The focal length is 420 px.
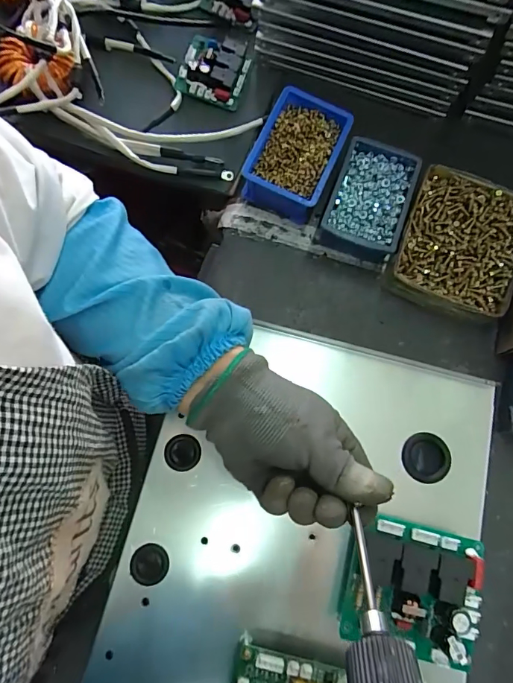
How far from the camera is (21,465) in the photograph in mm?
188

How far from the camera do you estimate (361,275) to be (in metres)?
0.55

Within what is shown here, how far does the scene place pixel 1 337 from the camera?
184 millimetres

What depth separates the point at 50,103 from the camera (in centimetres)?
54.7

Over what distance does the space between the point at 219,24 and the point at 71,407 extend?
63.1cm

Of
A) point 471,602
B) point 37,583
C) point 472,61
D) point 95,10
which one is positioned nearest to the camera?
point 37,583

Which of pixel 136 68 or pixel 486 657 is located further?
pixel 136 68

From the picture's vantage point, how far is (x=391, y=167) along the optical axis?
1.765 feet

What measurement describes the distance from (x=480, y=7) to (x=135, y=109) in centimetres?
44.4

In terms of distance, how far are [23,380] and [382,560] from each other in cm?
27.1

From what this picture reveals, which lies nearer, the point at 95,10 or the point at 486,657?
the point at 486,657

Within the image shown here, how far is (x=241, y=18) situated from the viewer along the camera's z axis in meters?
0.61

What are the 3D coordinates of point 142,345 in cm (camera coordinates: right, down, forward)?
(-7.4, 0.3, 27.9)

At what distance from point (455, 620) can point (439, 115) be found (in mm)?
610

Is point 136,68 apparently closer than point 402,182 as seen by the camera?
No

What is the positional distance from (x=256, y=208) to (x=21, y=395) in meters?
0.42

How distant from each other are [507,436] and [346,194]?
0.35 metres

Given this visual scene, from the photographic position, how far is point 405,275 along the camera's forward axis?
1.678ft

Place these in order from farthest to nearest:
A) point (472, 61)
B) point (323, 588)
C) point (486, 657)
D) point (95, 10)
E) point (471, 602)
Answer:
point (95, 10)
point (472, 61)
point (486, 657)
point (323, 588)
point (471, 602)

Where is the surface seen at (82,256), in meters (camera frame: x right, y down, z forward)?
(-0.117, -0.057, 0.287)

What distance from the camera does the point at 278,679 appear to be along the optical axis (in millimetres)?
305

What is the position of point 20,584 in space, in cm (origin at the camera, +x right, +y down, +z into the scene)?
(-10.8, 11.1, 19.6)

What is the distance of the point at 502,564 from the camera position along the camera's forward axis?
0.47 m
